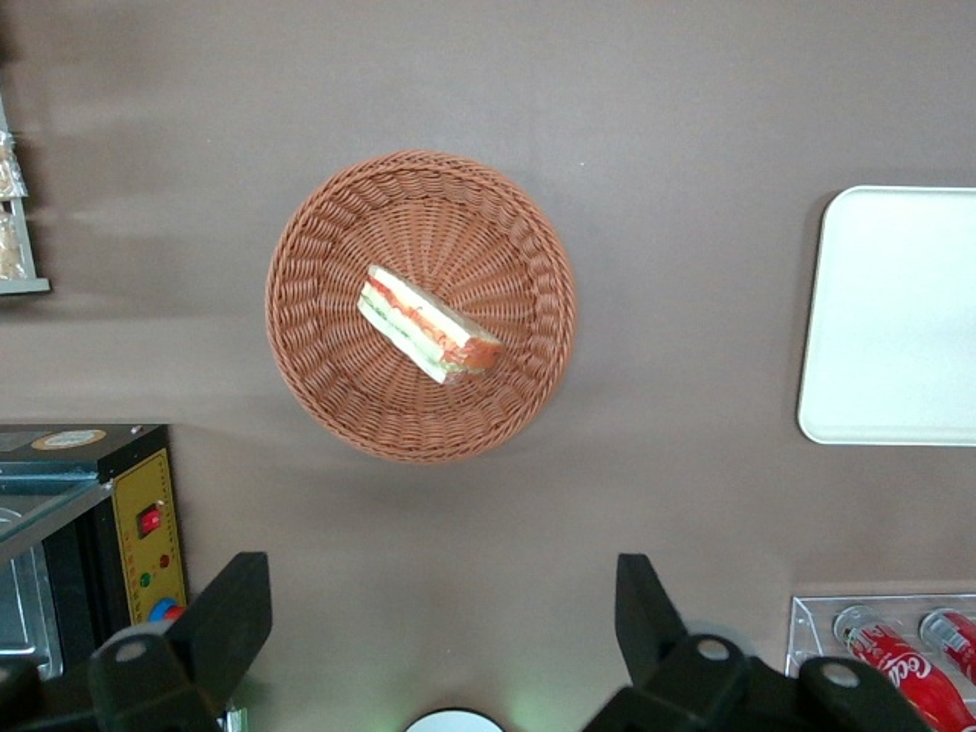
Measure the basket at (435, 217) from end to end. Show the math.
Physical span ≈ 29.4 cm
Edge pixels: (309, 196), (532, 418)
Span in pixels = sqrt((532 - 309)^2 + (418 - 196)^2) = 315 px
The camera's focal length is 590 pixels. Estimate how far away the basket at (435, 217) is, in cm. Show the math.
Depth = focal length * physical span / span in pixels = 590 * 29.4 / 315 = 55.1 cm
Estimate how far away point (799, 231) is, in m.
0.594
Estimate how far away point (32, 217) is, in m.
0.591
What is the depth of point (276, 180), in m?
0.585
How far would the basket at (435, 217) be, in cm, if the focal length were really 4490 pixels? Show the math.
Depth = focal length * physical span / span in pixels = 4490 * 29.4 / 315 = 419.1 cm
